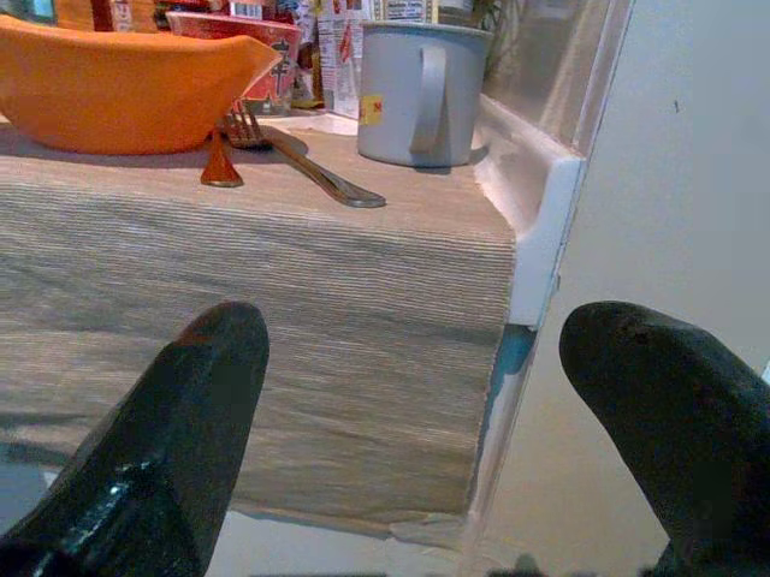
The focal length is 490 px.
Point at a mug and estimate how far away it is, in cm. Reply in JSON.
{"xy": [421, 69], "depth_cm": 26.5}
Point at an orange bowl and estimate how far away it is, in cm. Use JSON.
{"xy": [98, 93], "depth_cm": 20.9}
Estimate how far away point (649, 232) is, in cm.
16.5
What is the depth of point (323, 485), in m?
0.249
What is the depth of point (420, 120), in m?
0.275
